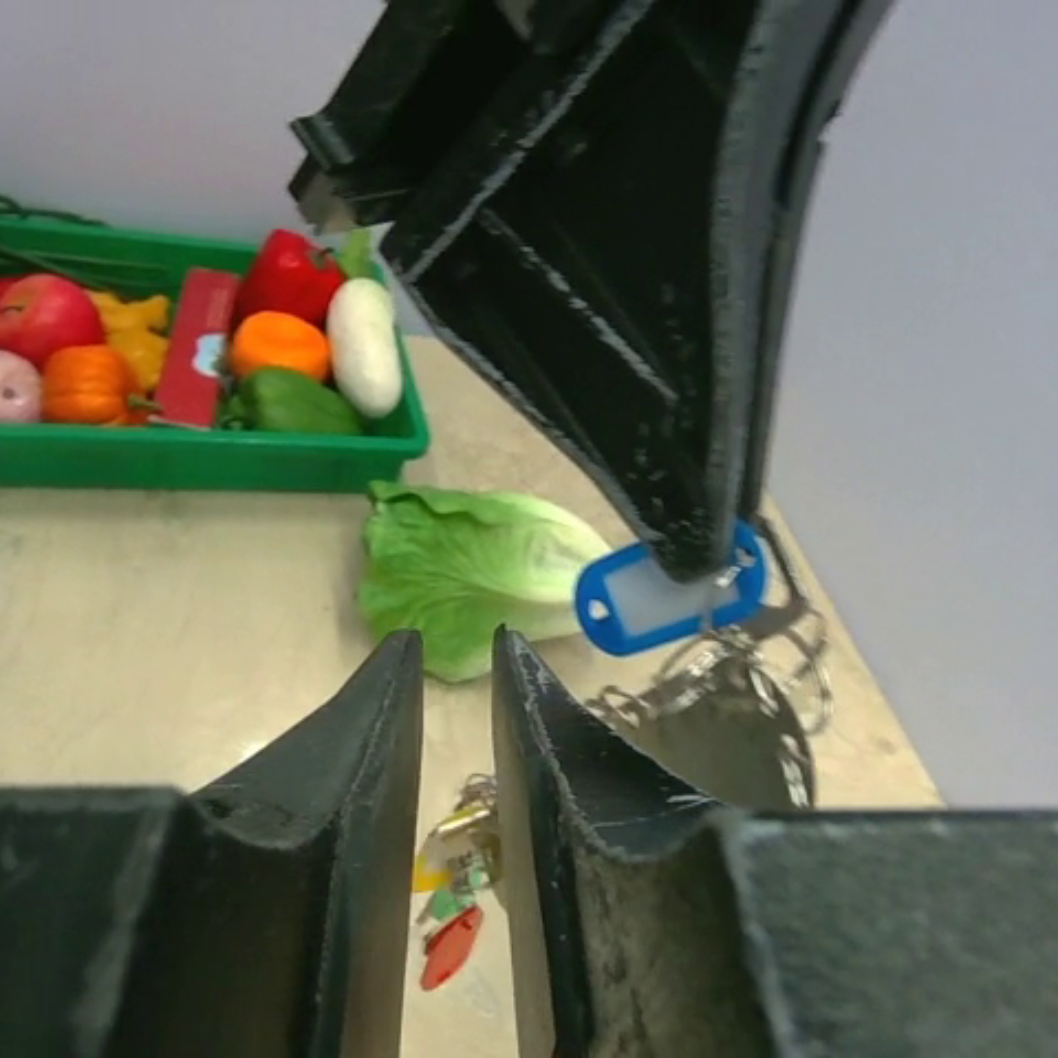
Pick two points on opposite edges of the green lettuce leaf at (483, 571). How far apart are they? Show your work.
True span ~ 11.9 cm
Edges: (473, 678), (491, 494)
Span in the image = sqrt((491 - 473)**2 + (678 - 494)**2) = 185 px
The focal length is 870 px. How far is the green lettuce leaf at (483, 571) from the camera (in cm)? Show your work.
Distance = focal length * true span / span in the image = 870 * 11.9 / 185 = 56.0 cm
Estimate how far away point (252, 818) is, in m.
0.067
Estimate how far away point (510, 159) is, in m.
0.134
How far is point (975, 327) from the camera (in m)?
0.612
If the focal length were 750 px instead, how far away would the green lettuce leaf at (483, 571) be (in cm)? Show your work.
Distance = focal length * true span / span in the image = 750 * 11.9 / 185 = 48.2 cm
